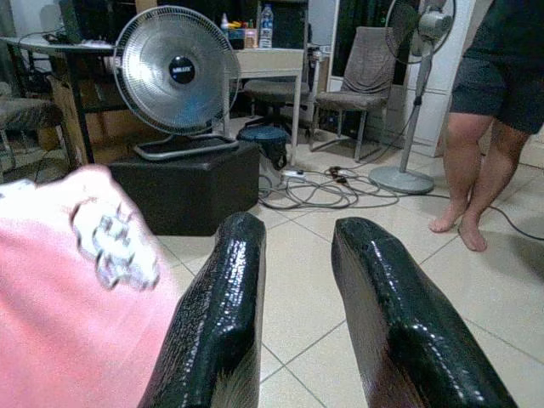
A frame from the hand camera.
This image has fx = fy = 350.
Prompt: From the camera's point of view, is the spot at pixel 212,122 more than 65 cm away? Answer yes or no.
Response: Yes

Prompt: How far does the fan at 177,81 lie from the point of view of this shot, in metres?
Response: Looks like 1.164 m.

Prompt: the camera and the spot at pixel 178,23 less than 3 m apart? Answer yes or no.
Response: Yes

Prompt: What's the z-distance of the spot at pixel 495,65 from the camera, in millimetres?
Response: Depth: 1068 mm.

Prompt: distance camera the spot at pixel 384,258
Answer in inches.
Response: Around 2.7 in.

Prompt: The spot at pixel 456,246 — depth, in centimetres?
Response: Around 126.8 cm.

